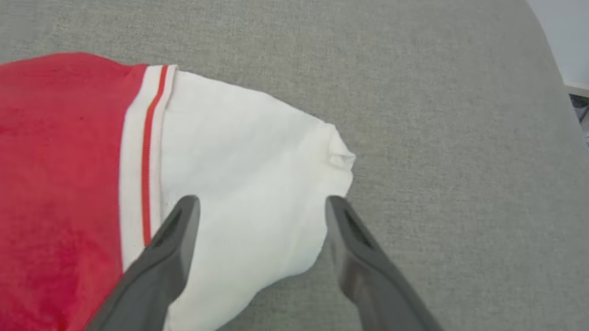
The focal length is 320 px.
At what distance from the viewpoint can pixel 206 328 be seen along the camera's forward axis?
13.3 cm

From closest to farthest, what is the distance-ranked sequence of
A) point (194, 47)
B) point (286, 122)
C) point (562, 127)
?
point (286, 122) → point (194, 47) → point (562, 127)

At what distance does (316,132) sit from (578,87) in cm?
84.3

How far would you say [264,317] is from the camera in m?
0.155

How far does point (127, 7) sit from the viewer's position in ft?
0.680

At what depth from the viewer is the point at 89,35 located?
191mm

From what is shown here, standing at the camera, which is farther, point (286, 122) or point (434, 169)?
point (434, 169)

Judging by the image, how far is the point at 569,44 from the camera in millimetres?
648

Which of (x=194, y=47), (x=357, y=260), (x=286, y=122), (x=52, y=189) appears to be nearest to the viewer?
(x=357, y=260)

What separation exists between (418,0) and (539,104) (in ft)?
0.427

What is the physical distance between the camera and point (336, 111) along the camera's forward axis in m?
0.212

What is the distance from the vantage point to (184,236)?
0.084 metres

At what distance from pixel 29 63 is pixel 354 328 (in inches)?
8.46

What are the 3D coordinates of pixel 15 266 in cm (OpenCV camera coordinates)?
(-11.6, 4.2, 11.5)

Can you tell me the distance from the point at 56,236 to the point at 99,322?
0.090 m

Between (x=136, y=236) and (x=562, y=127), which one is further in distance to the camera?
(x=562, y=127)

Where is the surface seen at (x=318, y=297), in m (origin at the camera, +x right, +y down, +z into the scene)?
(0.013, 0.070, 0.166)

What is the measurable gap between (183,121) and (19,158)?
2.92 inches

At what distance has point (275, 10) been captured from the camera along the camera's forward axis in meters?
0.238

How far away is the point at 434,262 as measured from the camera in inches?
7.52

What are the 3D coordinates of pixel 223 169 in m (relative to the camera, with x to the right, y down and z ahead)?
(-0.035, 0.002, 0.156)

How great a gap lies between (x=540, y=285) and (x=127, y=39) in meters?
0.305

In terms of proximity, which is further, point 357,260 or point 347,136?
point 347,136
